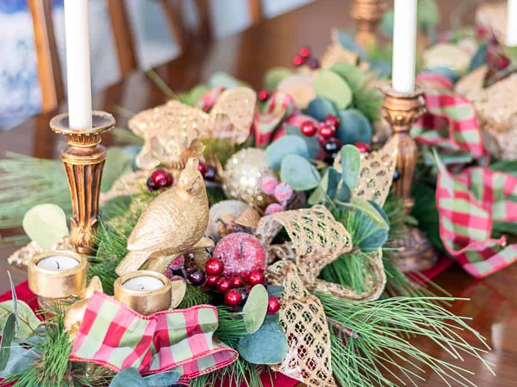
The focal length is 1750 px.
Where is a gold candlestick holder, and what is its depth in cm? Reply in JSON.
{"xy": [407, 162], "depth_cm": 165.8}
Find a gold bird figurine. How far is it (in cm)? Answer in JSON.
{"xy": [169, 223], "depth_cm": 145.8}
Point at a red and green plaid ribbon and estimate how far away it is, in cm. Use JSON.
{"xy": [150, 339], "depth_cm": 138.8}
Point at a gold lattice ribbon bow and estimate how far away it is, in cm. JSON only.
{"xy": [312, 262], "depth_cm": 154.0}
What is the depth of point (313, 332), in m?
1.483
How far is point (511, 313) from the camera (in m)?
1.633
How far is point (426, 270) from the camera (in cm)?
170.3
